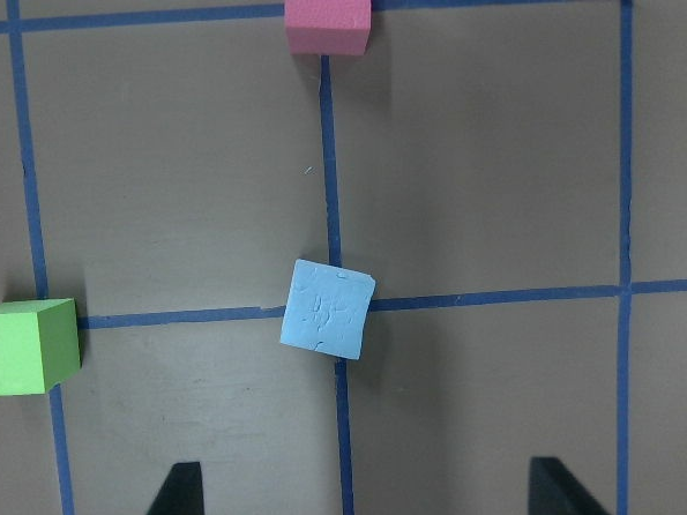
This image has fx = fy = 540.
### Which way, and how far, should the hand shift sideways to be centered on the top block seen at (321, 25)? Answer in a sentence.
It comes to 1.4 cm left.

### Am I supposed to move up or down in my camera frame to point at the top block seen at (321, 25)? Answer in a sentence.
The answer is up.

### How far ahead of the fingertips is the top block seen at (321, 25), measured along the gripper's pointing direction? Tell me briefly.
Roughly 22.6 cm.

